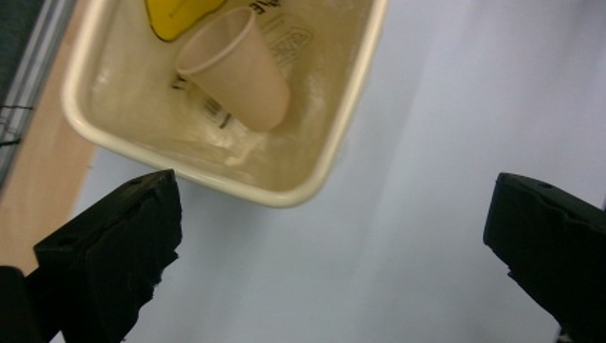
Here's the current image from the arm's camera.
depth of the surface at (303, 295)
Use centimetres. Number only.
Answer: 30.8
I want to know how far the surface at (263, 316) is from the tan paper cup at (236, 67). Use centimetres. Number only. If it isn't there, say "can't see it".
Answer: 23.6
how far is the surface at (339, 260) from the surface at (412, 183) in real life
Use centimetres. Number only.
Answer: 10.5
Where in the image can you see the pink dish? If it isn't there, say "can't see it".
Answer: can't see it
